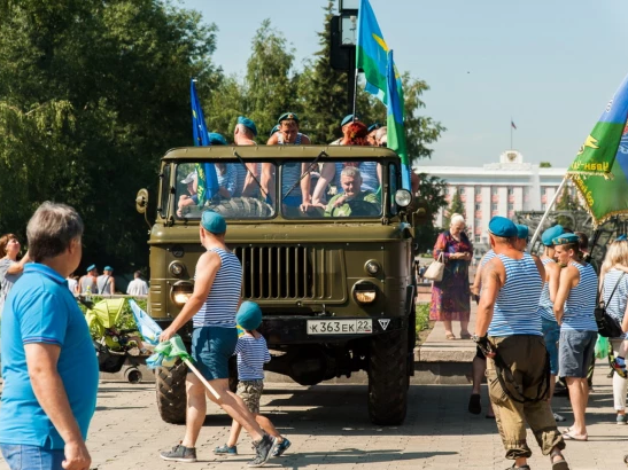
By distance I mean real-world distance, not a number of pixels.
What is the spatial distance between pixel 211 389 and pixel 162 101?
142 ft

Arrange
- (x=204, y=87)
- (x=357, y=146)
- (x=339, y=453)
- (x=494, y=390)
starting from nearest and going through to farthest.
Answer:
(x=494, y=390) < (x=339, y=453) < (x=357, y=146) < (x=204, y=87)

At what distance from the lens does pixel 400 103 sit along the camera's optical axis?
15.6m

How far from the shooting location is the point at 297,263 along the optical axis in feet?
37.3

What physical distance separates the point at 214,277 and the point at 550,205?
355 inches

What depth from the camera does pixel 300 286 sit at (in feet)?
37.4

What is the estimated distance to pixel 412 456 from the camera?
32.6ft

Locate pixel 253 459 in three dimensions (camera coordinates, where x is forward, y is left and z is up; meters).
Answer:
(9.81, 0.47, -1.72)

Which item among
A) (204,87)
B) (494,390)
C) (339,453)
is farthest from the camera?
(204,87)

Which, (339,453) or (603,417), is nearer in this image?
(339,453)

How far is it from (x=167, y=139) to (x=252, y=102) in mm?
17488

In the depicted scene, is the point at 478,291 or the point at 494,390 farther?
the point at 478,291

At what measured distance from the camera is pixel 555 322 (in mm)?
11478

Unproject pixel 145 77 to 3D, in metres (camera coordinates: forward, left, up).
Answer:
(50.83, 6.68, 6.25)

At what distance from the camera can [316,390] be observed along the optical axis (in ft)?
49.6

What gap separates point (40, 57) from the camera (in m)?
48.6

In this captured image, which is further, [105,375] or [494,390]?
[105,375]

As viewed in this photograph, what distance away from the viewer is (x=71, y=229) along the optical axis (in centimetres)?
480

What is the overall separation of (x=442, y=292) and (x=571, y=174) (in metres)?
2.42

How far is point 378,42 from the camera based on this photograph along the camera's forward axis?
675 inches

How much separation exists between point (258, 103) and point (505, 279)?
194 feet

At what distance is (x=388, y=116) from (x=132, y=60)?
122 ft

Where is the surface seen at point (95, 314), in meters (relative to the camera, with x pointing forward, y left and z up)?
(14.74, 2.50, -0.92)
